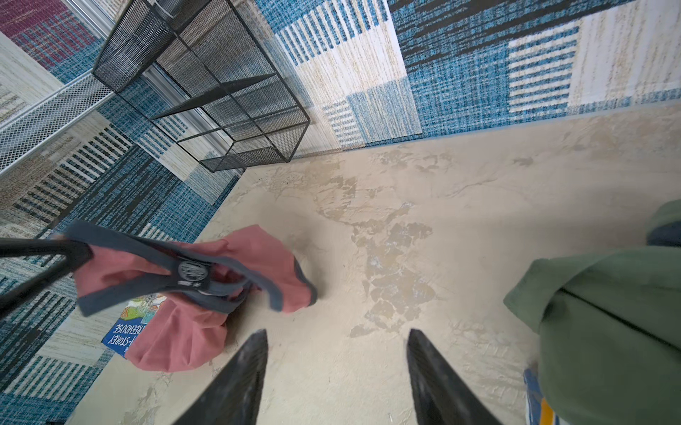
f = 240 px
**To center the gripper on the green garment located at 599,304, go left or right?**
Right!

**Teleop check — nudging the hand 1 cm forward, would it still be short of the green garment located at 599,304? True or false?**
true

